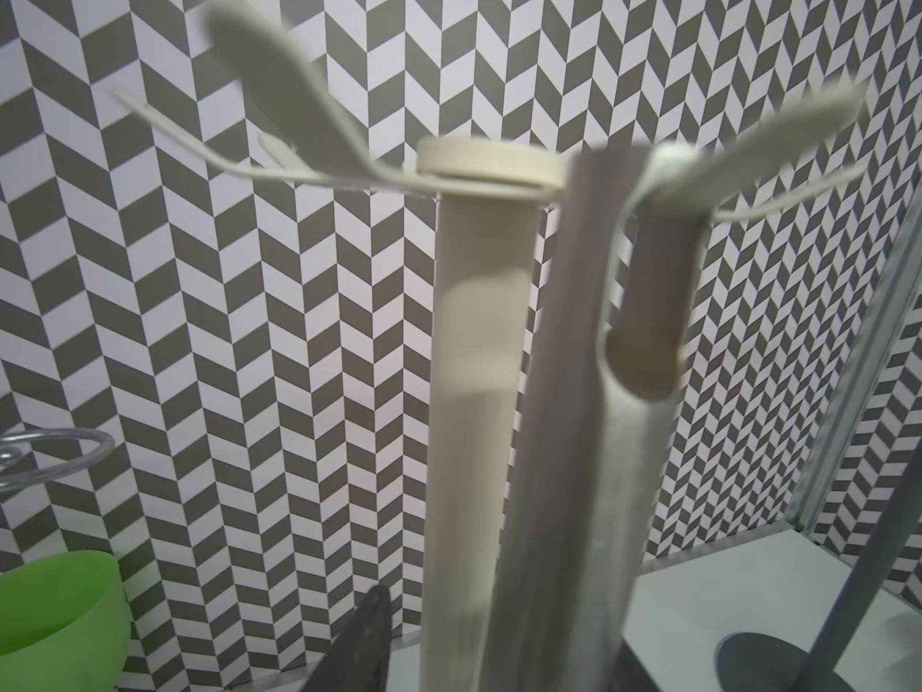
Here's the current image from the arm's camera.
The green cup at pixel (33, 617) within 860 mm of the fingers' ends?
yes
